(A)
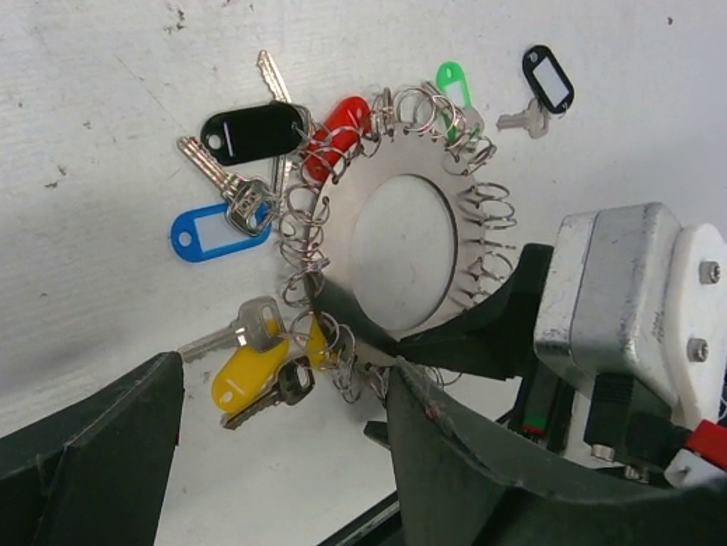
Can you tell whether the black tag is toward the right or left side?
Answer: left
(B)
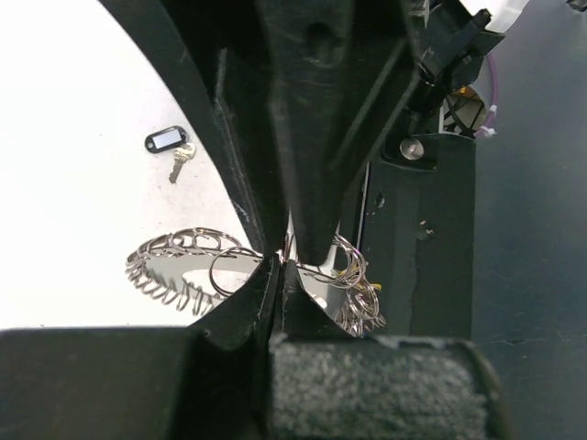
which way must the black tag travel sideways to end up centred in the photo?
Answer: right
